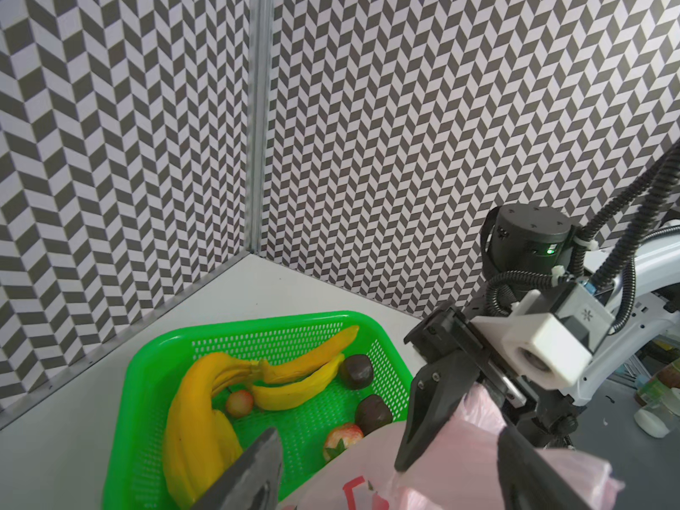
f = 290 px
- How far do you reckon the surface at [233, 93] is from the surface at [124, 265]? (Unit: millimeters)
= 371
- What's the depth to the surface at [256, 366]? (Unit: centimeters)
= 46.2
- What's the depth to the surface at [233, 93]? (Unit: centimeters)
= 64.5
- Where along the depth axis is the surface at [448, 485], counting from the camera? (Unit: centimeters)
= 13.8
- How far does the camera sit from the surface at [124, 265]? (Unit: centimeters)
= 53.4
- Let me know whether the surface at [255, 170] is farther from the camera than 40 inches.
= no
